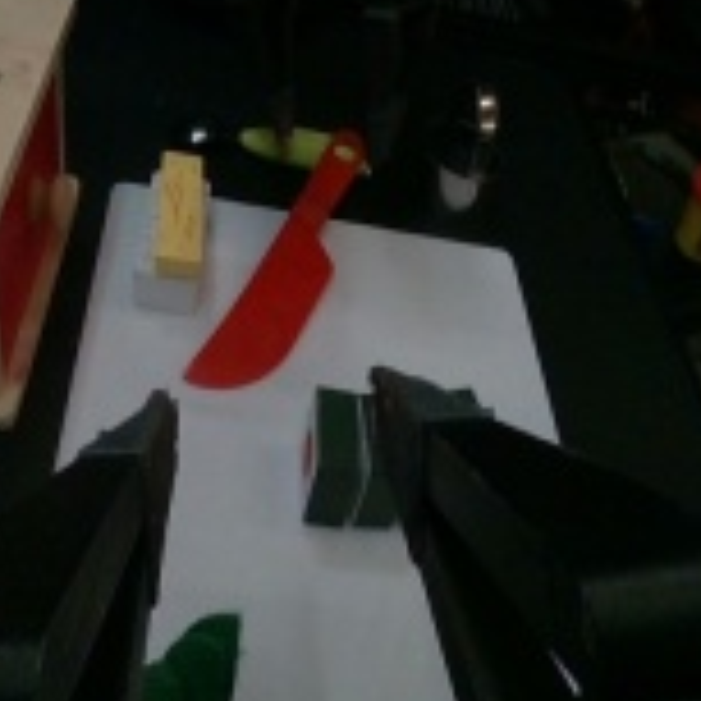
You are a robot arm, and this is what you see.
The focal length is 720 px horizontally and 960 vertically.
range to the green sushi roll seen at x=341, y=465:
13.6 in
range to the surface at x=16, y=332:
14.6 in
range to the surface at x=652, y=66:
26.7 in
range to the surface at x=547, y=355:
19.1 in
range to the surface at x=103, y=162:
19.3 in
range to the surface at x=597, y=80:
27.6 in
